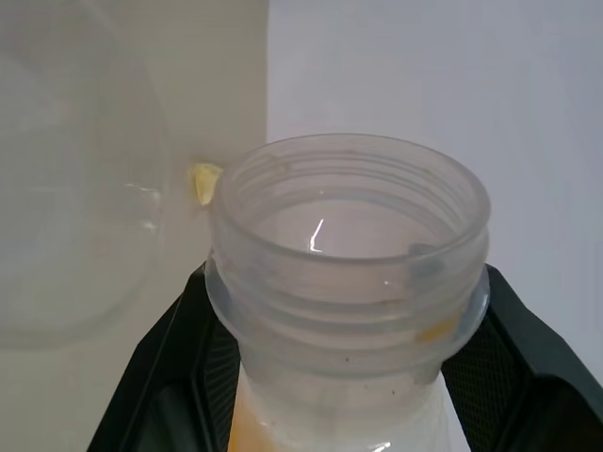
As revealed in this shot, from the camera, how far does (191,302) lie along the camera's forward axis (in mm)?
68

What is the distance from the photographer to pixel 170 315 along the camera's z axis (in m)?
0.07

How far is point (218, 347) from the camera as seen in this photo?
6.5cm

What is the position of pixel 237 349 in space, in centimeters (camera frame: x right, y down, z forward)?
(-1.1, 2.4, 7.1)

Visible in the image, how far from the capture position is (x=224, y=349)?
0.219 ft

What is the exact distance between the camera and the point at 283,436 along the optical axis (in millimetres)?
87

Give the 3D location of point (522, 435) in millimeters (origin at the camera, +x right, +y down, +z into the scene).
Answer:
(39, 36, 63)

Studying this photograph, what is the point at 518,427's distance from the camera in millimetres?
63

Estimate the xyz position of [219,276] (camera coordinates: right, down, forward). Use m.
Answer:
(-0.015, 0.010, 0.071)

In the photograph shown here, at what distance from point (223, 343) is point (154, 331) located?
12mm

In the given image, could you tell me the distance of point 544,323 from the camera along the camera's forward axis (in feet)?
0.21

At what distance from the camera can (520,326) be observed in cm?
6.5

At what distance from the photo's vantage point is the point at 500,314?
0.219 feet
